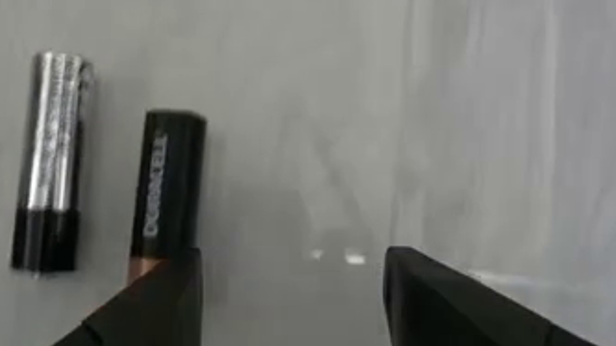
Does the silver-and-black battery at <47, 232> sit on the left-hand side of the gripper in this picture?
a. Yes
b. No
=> a
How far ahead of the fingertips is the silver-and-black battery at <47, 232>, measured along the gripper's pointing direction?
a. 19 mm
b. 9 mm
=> a
